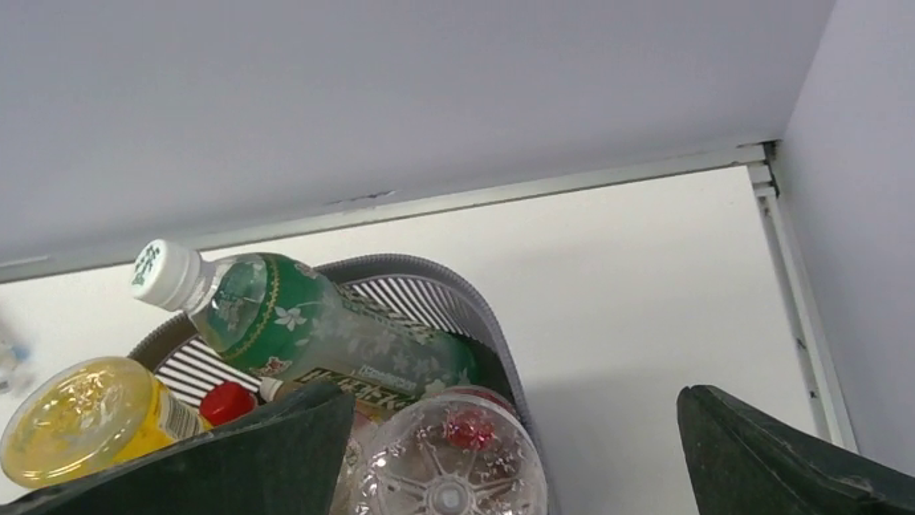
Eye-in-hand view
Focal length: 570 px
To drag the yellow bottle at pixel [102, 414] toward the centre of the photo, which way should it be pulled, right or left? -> Right
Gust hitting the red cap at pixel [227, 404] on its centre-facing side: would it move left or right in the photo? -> Left
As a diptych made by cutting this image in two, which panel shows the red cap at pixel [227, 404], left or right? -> Left
